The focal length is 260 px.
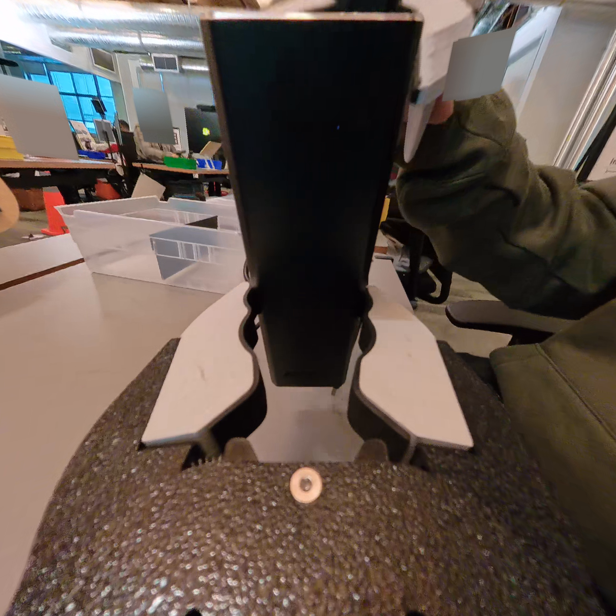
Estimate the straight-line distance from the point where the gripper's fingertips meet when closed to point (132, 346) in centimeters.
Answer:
24.0

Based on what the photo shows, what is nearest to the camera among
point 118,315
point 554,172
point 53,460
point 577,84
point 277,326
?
point 277,326

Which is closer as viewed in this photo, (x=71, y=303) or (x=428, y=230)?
(x=428, y=230)

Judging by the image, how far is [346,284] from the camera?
0.11 m

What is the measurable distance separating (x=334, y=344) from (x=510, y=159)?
8.77 inches

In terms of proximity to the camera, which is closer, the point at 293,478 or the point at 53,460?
the point at 293,478

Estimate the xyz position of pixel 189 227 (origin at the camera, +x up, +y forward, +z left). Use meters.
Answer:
(0.108, 0.349, 0.161)

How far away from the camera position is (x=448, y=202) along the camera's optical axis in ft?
0.77

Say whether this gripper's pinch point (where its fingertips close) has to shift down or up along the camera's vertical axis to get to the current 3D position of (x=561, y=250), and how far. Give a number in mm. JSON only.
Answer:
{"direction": "up", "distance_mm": 46}

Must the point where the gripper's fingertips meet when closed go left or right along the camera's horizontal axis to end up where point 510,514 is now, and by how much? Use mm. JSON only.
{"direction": "right", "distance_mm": 38}

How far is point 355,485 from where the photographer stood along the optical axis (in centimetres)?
4.9

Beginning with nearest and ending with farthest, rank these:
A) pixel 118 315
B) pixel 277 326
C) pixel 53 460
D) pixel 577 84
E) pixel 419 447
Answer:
1. pixel 419 447
2. pixel 277 326
3. pixel 53 460
4. pixel 118 315
5. pixel 577 84

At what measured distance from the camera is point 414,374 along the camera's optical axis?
7.7cm

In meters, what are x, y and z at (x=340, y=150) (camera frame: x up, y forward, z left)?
(0.044, 0.072, -0.009)

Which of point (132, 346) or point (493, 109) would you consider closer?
point (493, 109)

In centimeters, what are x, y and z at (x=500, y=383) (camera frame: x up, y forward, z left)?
(-8.7, 29.7, -22.2)

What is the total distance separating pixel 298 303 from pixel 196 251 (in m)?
0.31

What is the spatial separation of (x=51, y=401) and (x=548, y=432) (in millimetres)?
417

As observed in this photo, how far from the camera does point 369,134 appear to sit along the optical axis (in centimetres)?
7.0

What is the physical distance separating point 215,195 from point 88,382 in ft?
14.53

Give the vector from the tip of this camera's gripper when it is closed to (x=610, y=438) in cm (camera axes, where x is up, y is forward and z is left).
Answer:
(-10.6, 4.6, -22.1)

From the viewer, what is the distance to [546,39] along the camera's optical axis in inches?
110.31

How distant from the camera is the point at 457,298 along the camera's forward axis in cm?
217.7

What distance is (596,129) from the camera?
2.67 m

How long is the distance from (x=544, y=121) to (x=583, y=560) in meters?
4.58

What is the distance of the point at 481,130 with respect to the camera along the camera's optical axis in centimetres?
19.4

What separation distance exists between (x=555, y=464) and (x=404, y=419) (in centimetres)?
24.4
